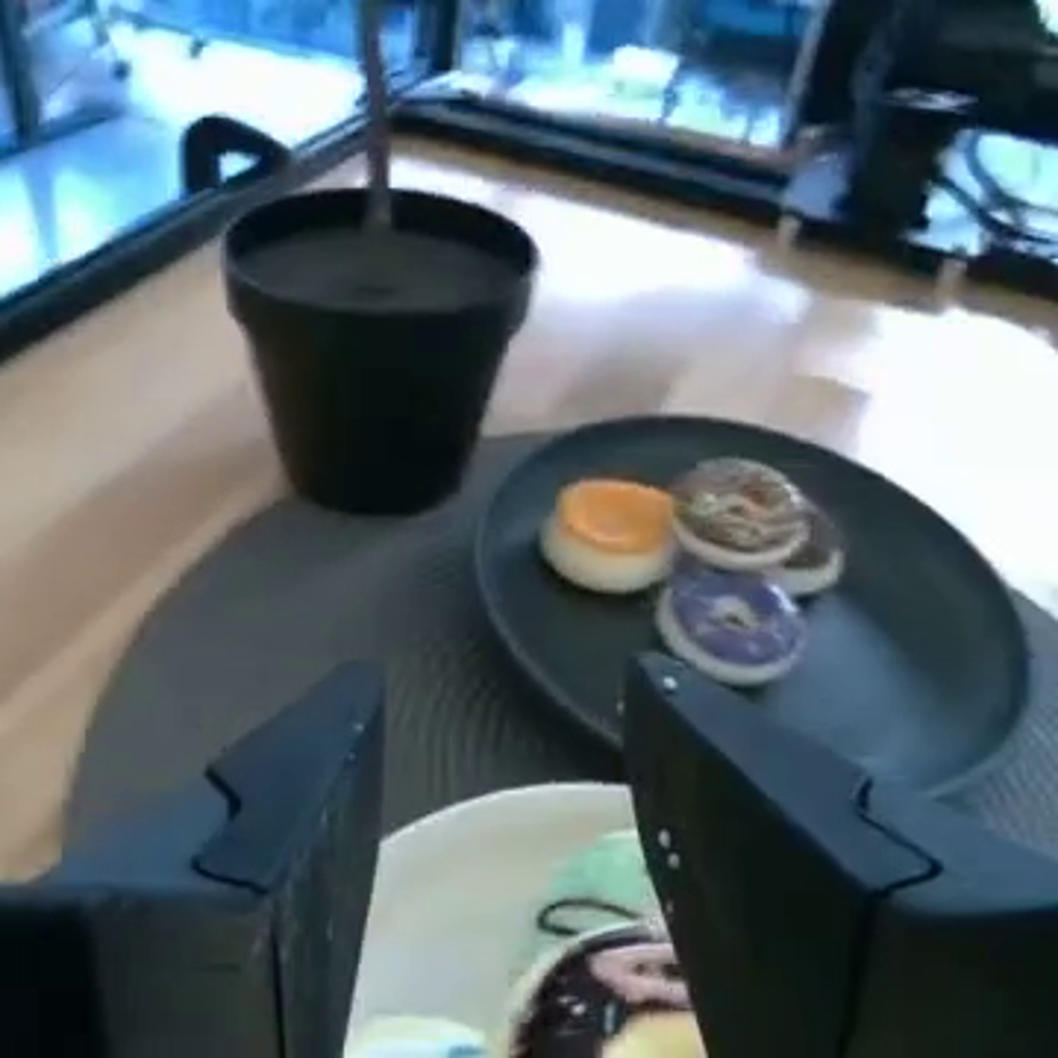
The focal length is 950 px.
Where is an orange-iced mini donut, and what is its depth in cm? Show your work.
Position in the image: (606, 539)
Opposite edges: (542, 536), (671, 536)
Size in pixels = 671 − 542 = 129 px
Physical size ≈ 4.7 cm
Distance from the camera = focal length × physical size / size in pixels = 950 × 4.7 / 129 = 34.6 cm
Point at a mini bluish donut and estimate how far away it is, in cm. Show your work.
Position in the image: (730, 621)
Opposite edges: (666, 591), (797, 657)
Size in pixels = √((797 − 666)² + (657 − 591)²) = 147 px
Physical size ≈ 4.9 cm
Distance from the camera = focal length × physical size / size in pixels = 950 × 4.9 / 147 = 31.7 cm
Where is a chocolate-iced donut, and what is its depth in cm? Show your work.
Position in the image: (739, 498)
Opposite edges: (677, 514), (803, 514)
Size in pixels = 803 − 677 = 126 px
Physical size ≈ 4.5 cm
Distance from the camera = focal length × physical size / size in pixels = 950 × 4.5 / 126 = 33.9 cm
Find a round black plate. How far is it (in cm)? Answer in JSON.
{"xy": [906, 680], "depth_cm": 33.5}
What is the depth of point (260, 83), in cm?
346.1
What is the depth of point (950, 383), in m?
0.52
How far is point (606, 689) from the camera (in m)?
0.31
